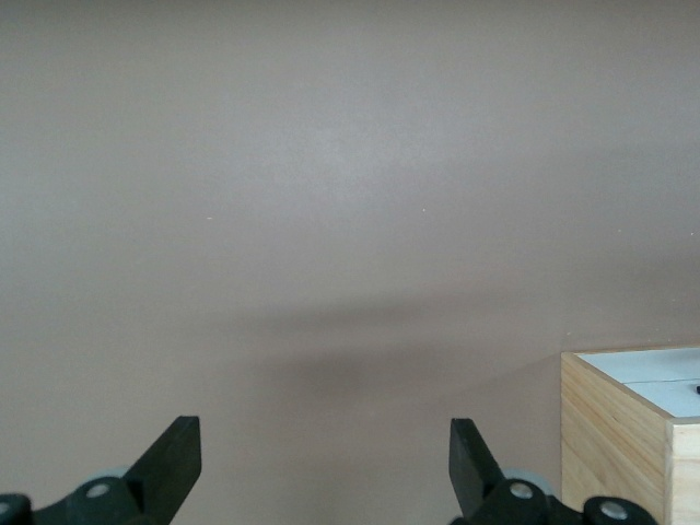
Let me check the distance from the surface at column 348, row 451 to the surface at column 284, row 336.
approx 18.6 cm
Let me check the distance from the surface at column 680, row 500 to the surface at column 100, row 146.
approx 72.9 cm
Let me check the distance from the surface at column 524, row 412 to the surface at column 330, row 208.
approx 38.4 cm
